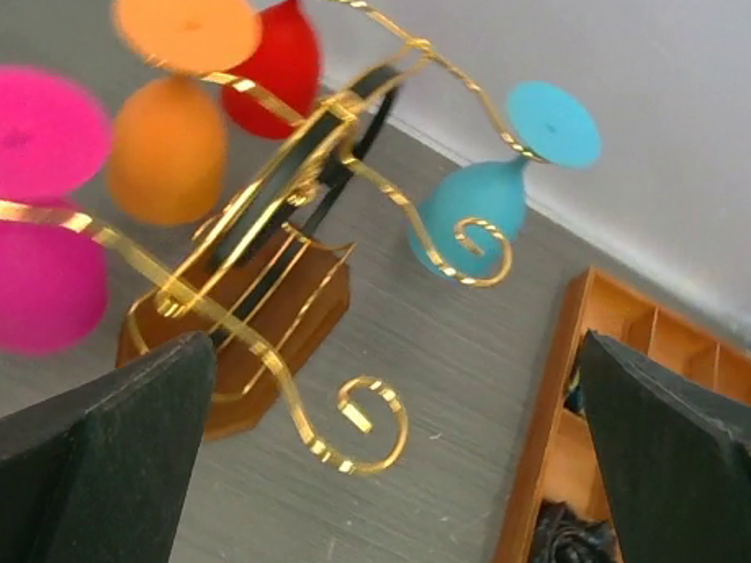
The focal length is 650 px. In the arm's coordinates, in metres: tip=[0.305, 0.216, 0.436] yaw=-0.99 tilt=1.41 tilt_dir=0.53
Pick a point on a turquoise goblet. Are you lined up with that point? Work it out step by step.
Turquoise goblet: pixel (555, 131)
Going straight down, the gripper lands at: (232, 552)
Error right in the image ≈ 0.164 m
Error up in the image ≈ 0.248 m
Image right, in the arm's axes = (cos(yaw), sin(yaw)) = (cos(-0.99), sin(-0.99)) = (0.549, -0.836)
Image up, in the arm's axes = (-sin(yaw), cos(yaw)) = (0.836, 0.549)
Move = error right * image right + error up * image up = 0.164 * (0.549, -0.836) + 0.248 * (0.836, 0.549) = (0.297, -0.001) m
Goal = tip + move = (0.305, 0.216) + (0.297, -0.001) = (0.602, 0.215) m
Distance to move = sqrt(0.297^2 + (-0.001)^2) = 0.297 m
Lined up (within 0.02 m)? 0.297 >= 0.02, so no
